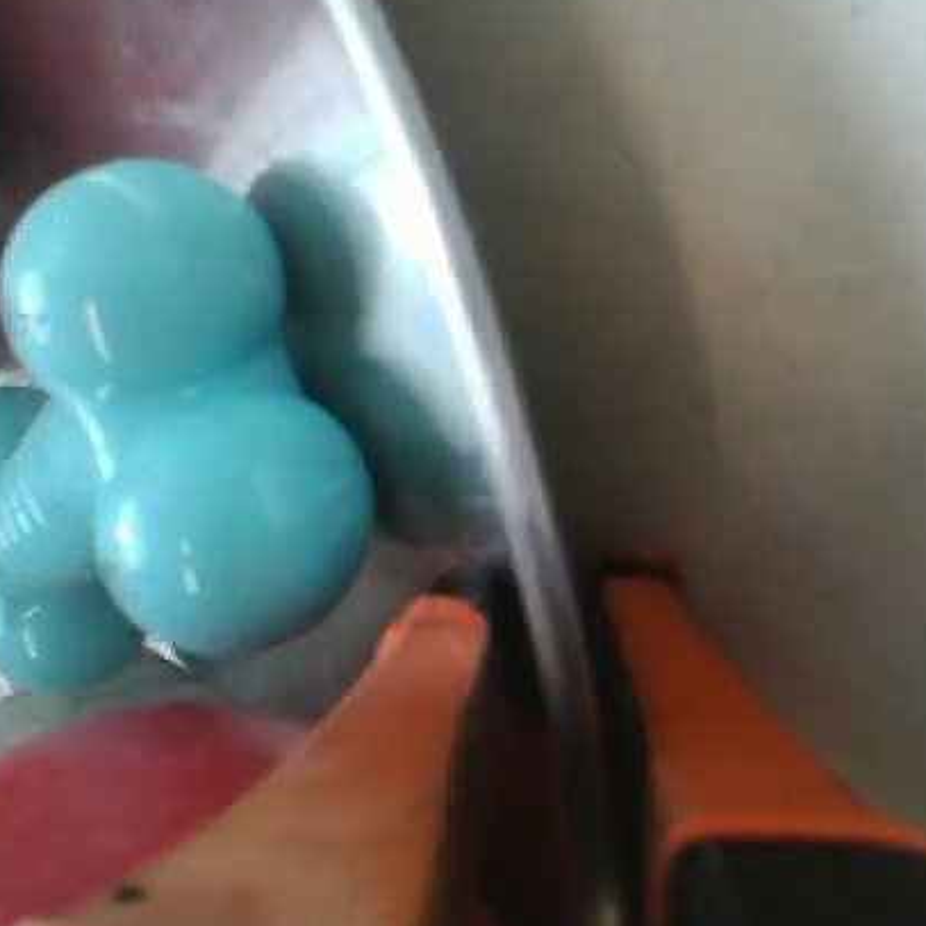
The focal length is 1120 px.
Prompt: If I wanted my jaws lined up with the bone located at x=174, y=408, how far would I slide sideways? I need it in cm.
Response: From here, 3.6 cm to the left.

